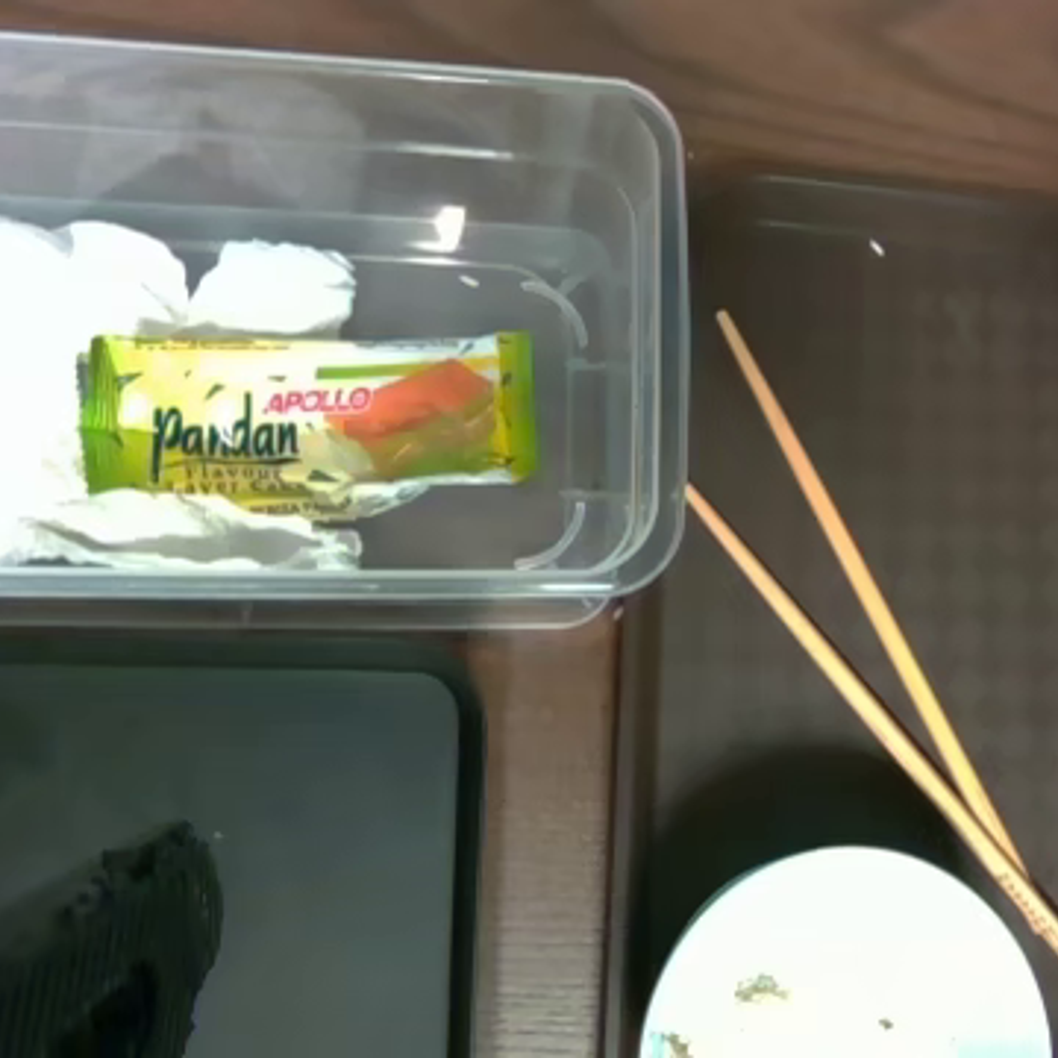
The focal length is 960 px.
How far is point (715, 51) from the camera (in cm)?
36.5
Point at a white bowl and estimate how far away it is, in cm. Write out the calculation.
Location: (847, 956)
Edge pixels: (674, 952), (1021, 952)
Apparent size = 1021 - 674 = 347 px
Actual size ~ 10.3 cm
Depth = focal length * actual size / apparent size = 960 * 10.3 / 347 = 28.5 cm
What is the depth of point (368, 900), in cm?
30.0
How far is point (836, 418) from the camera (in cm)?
34.4
